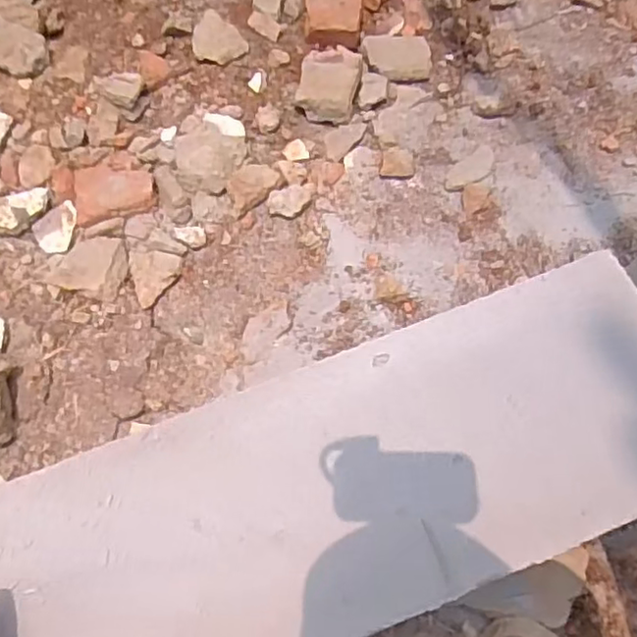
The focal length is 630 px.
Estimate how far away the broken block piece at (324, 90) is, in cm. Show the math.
Edge pixels: (330, 49), (330, 123)
Real size ≈ 10.4 cm
Apparent size = 123 - 49 = 74 px
Distance from the camera = focal length · real size / apparent size = 630 · 10.4 / 74 = 88.5 cm
